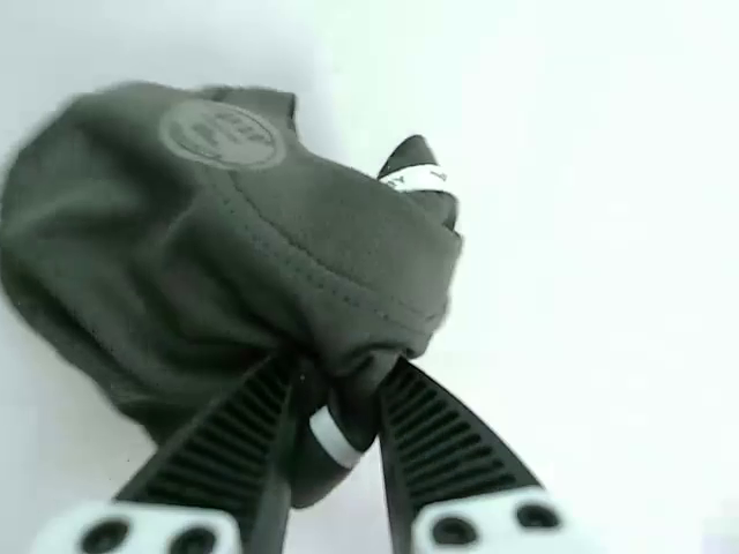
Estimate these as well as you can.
The depth of the surface at <699, 484> is 245 mm.
When the surface at <572, 238> and the surface at <558, 517> are compared by camera distance, the farther is the surface at <572, 238>.
The surface at <713, 206> lies at roughly 212 mm from the camera.
Measured from the camera, the surface at <599, 457> is 245 mm away.
